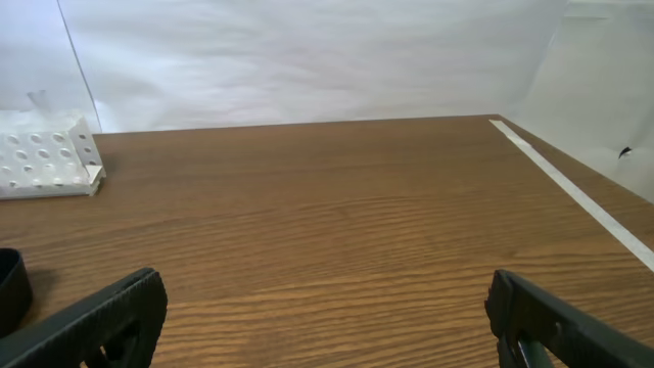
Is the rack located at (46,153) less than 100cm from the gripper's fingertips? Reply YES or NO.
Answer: YES
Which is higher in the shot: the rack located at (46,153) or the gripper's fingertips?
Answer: the rack located at (46,153)
